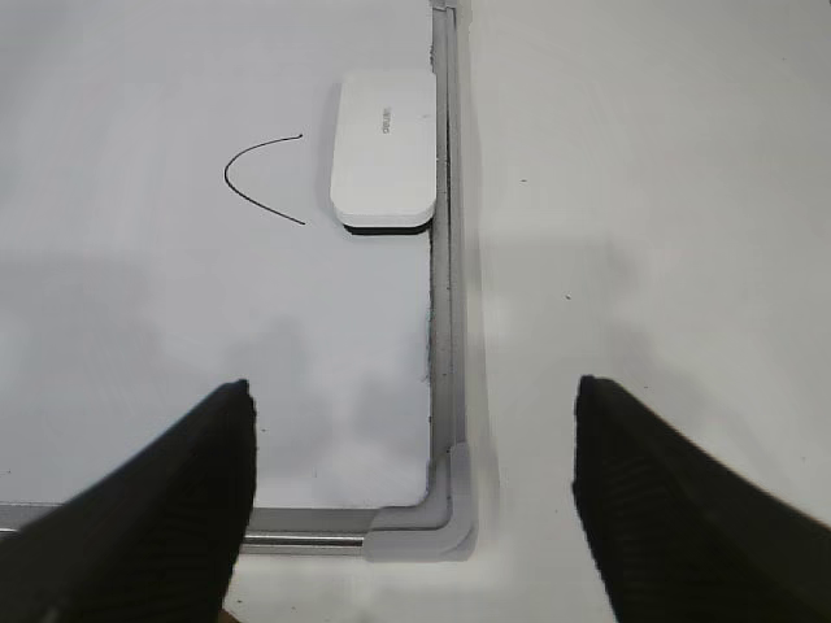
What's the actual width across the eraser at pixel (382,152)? Approx. 6.4 centimetres.
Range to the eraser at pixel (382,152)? Approx. 38.4 centimetres.
